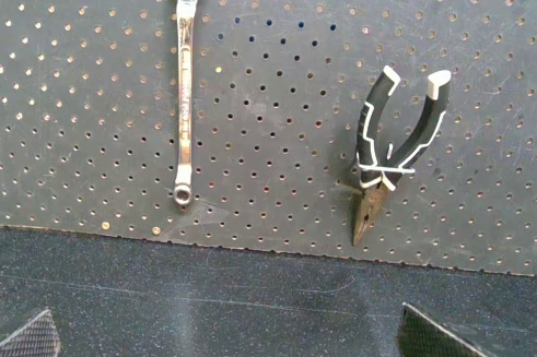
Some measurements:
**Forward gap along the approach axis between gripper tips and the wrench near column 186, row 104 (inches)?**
9.3

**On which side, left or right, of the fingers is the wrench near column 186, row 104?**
left

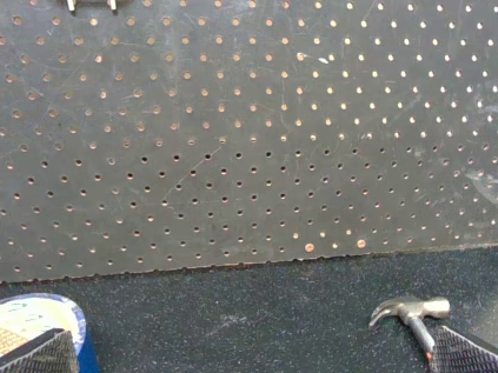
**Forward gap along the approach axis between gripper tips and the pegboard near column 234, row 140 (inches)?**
9.2

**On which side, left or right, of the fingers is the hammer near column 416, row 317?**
right

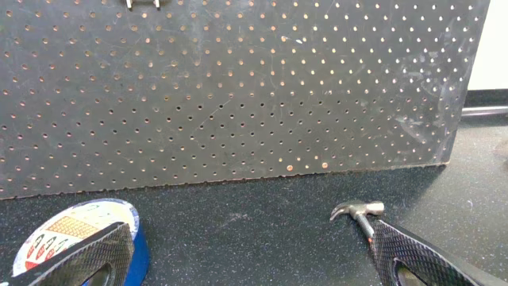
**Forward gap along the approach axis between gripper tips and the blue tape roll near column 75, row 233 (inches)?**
3.6

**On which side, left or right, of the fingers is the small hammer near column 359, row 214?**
right

